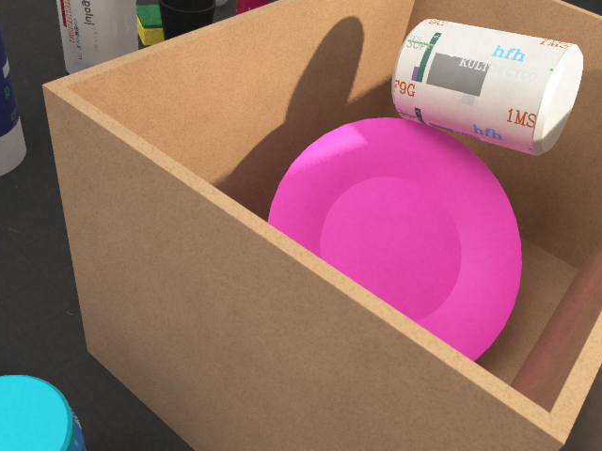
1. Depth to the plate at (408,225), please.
44 cm or so.
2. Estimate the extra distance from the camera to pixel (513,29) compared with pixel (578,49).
About 12 cm further away.
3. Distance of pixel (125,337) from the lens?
It's about 36 cm away.
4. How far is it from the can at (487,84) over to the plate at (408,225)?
Looks like 12 cm.
